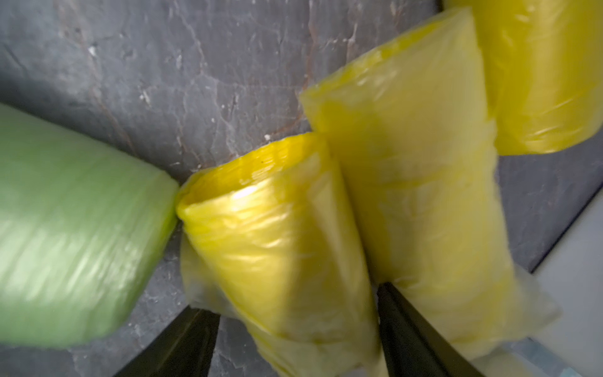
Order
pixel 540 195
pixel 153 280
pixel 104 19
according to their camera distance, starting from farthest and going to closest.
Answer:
pixel 540 195
pixel 153 280
pixel 104 19

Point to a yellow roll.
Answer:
(277, 228)

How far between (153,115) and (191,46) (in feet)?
0.097

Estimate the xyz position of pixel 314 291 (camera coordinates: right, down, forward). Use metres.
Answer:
(0.006, 0.034, 0.072)

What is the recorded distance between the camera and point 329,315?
0.244 ft

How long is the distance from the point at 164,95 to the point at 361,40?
0.296 feet

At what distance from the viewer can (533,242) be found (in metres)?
0.189

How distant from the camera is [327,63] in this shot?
98mm

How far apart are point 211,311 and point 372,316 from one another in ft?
0.212

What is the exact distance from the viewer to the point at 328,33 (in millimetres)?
95

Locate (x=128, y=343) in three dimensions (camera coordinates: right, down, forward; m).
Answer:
(-0.084, 0.075, 0.105)

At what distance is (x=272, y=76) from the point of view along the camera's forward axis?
93 mm

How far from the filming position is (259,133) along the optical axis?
9.8 cm

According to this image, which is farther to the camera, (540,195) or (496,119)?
(540,195)

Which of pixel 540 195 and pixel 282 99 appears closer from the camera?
pixel 282 99

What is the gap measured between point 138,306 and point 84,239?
0.073m

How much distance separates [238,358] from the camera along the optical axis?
127 mm

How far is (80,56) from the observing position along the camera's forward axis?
0.074 m
